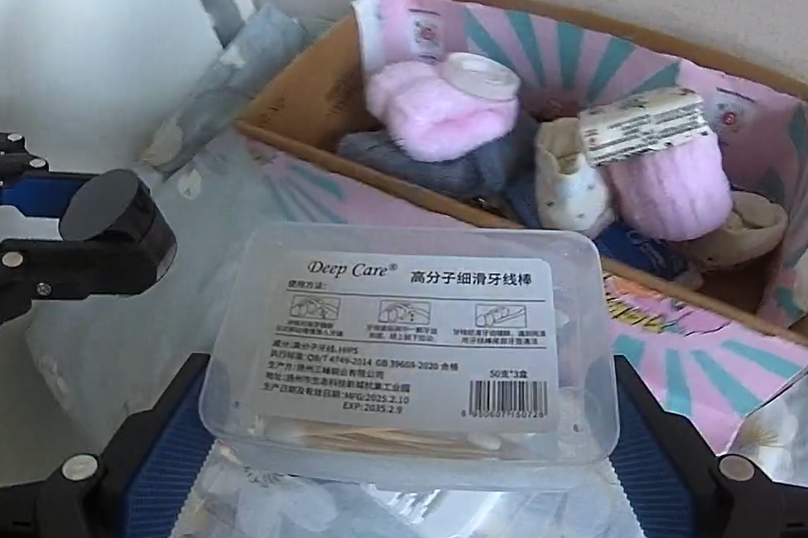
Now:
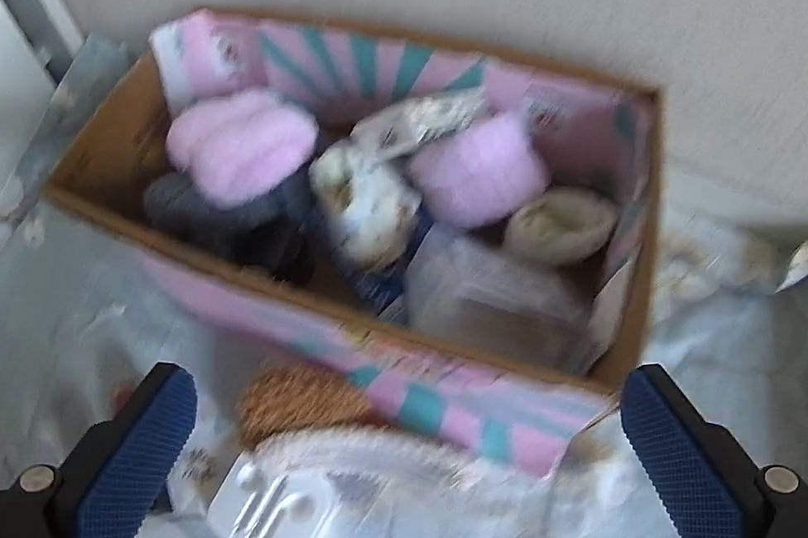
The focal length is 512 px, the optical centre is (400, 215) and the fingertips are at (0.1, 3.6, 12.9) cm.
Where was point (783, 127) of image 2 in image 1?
out of view
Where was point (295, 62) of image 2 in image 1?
[498, 42]
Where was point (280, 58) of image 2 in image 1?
[483, 37]
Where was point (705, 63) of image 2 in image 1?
out of view
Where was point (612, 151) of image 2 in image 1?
[785, 155]
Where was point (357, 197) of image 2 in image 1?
[579, 170]
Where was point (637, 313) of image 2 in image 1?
out of view
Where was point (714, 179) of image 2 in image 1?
out of view
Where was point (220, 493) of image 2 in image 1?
[384, 456]
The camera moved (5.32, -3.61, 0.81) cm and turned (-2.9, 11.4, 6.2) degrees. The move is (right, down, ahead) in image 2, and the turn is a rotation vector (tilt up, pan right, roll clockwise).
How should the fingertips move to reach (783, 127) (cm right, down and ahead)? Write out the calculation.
Same point in image 1: out of view, so can't triangulate
Depth by eye ≈ 23.2 cm
Right of the camera ≈ 22.2 cm
Down from the camera ≈ -5.1 cm
From the fingertips = (right, down, depth) - fingertips = (22.2, -5.1, 23.2) - (0.1, 3.6, 12.9) = (22.1, -8.7, 10.3) cm
Would the fingertips close on that exact spot? no
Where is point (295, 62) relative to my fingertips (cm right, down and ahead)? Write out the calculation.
Same point in image 1: (498, 42)
Lens distortion: too large to triangulate
Depth by eye ≈ 30.9 cm
Right of the camera ≈ -6.6 cm
Down from the camera ≈ -9.7 cm
From the fingertips = (right, down, depth) - fingertips = (-6.6, -9.7, 30.9) - (0.1, 3.6, 12.9) = (-6.7, -13.3, 18.0) cm
Would the fingertips close on that exact spot? no
